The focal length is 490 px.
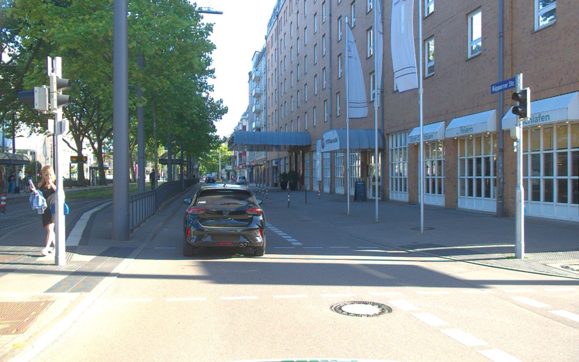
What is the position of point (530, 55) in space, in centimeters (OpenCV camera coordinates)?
(791, -389, 1627)

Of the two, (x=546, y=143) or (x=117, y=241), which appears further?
(x=546, y=143)

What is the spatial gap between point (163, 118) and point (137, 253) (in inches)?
688

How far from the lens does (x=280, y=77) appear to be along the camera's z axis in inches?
2599

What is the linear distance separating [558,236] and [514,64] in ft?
23.8

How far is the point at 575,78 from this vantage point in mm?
14399

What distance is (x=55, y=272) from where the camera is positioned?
766 cm

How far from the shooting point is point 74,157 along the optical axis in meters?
52.4

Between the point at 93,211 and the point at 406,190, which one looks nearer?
the point at 93,211

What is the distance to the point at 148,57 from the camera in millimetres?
16141

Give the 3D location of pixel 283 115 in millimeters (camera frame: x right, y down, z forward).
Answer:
(-1375, -7829, 63502)

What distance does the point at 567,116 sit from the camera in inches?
556

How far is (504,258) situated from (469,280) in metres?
2.53

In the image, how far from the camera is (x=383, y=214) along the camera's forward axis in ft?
64.3

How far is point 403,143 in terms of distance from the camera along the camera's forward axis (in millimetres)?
26662

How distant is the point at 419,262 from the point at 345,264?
60.6 inches

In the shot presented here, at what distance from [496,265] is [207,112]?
1318 inches

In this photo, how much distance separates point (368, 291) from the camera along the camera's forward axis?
687 cm

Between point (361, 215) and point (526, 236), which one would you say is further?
point (361, 215)

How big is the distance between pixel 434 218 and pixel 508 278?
31.0ft

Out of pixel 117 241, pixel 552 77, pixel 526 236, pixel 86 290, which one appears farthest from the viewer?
pixel 552 77

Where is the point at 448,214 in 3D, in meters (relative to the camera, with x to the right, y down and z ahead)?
(5.75, 1.29, 18.14)

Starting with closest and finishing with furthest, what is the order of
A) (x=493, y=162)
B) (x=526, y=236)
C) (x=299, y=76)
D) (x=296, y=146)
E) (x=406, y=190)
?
(x=526, y=236) → (x=493, y=162) → (x=406, y=190) → (x=296, y=146) → (x=299, y=76)
